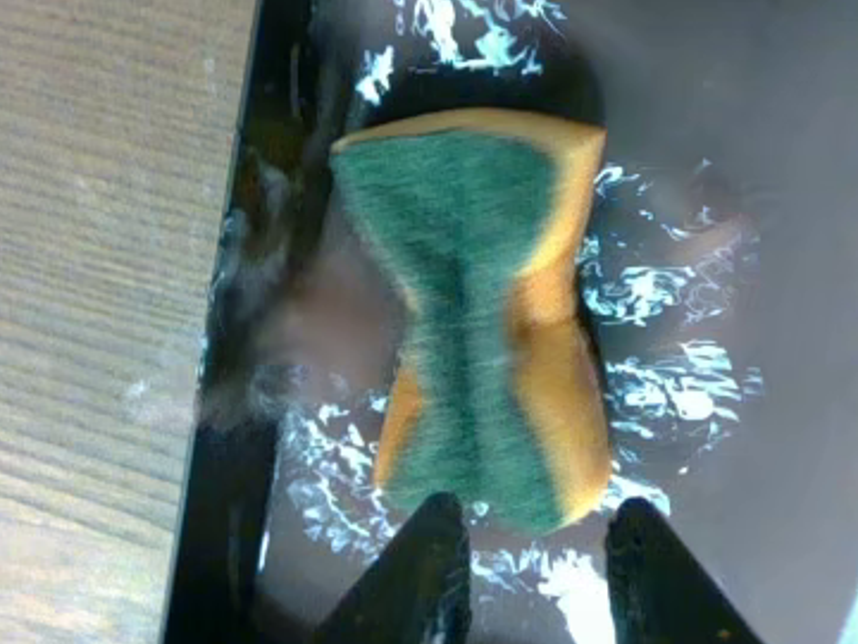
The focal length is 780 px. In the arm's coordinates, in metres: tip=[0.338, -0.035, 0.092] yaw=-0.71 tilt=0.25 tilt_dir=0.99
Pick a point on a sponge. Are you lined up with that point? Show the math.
Sponge: pixel (461, 180)
Going straight down, the gripper lands at: (542, 374)
Gap right in the image ≈ -0.016 m
Gap up in the image ≈ 0.037 m
Image right, in the arm's axes = (cos(yaw), sin(yaw)) = (cos(-0.71), sin(-0.71)) = (0.758, -0.652)
Image up, in the arm's axes = (-sin(yaw), cos(yaw)) = (0.652, 0.758)
Move = gap right × image right + gap up × image up = -0.016 × (0.758, -0.652) + 0.037 × (0.652, 0.758) = (0.012, 0.038) m
Goal = tip + move = (0.338, -0.035) + (0.012, 0.038) = (0.350, 0.003) m
Length of the move = √(0.012² + 0.038²) = 0.040 m
Lined up (within 0.02 m)? 0.040 ≥ 0.02, so no
